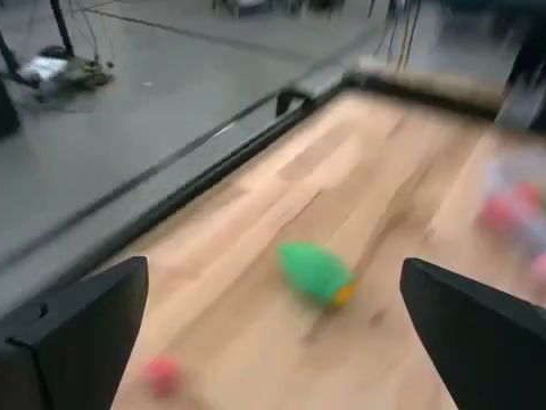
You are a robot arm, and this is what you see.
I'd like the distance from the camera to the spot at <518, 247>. about 46.0 cm
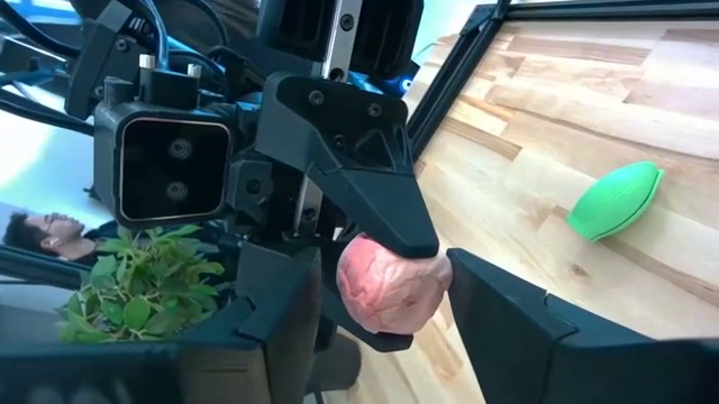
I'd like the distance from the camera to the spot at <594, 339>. about 5.8 cm
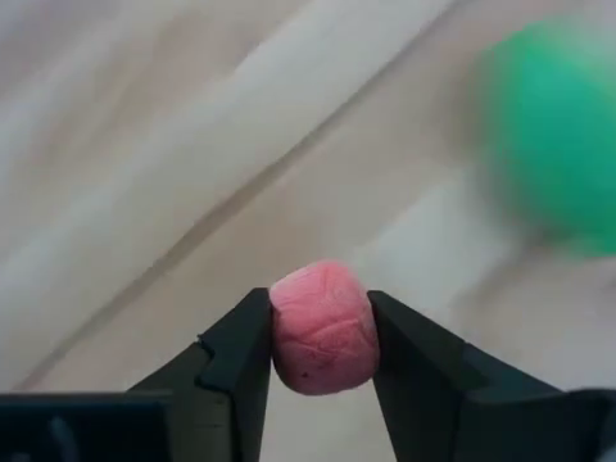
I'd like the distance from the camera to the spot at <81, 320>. about 16.3 cm
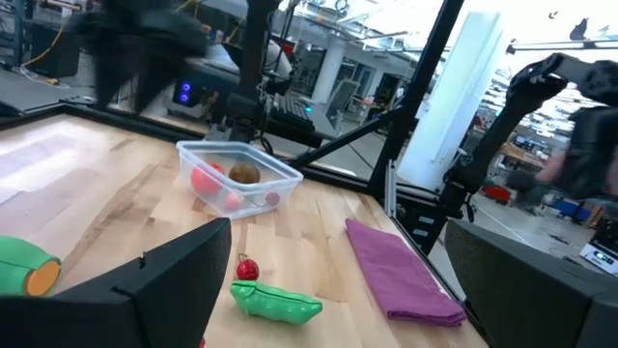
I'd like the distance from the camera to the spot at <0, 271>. about 24.0 cm
